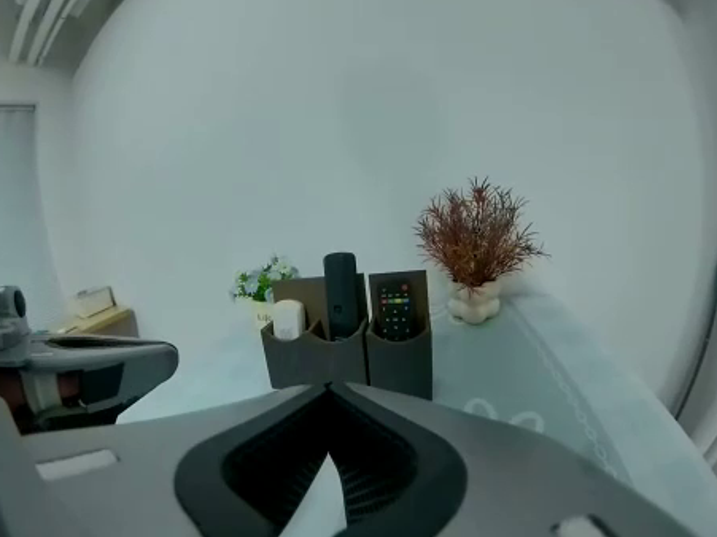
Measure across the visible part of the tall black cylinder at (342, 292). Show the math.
Physical span ~ 11.9 cm
Opposite edges: (339, 252), (346, 338)
Apparent span = sqrt((346 - 339)**2 + (338 - 252)**2) = 86 px
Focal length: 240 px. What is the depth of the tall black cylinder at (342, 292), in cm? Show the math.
Depth = focal length * physical span / apparent span = 240 * 11.9 / 86 = 33.2 cm
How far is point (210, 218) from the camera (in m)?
0.72
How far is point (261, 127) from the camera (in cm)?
58.9
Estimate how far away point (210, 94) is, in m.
0.62
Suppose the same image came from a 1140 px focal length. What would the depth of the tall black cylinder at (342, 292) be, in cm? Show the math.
Depth = focal length * physical span / apparent span = 1140 * 11.9 / 86 = 157.7 cm
